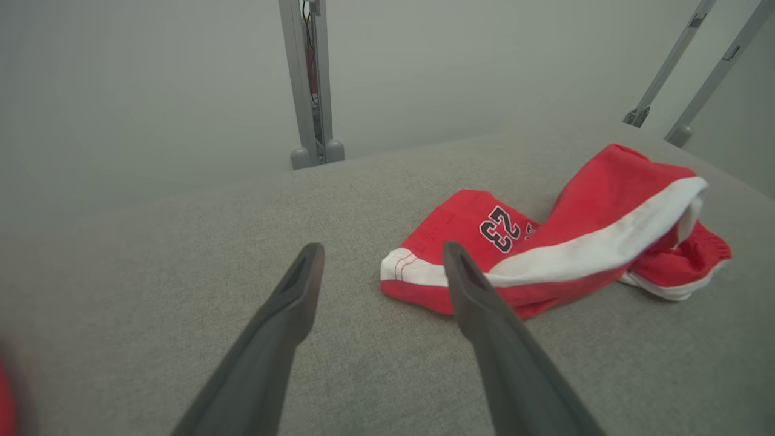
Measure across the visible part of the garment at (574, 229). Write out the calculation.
True span ≈ 20.9 cm
Edge pixels: (392, 250), (698, 216)
Apparent span = √((698 − 392)² + (250 − 216)²) = 308 px
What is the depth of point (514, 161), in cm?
38.4
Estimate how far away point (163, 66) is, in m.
0.430
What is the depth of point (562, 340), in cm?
20.8
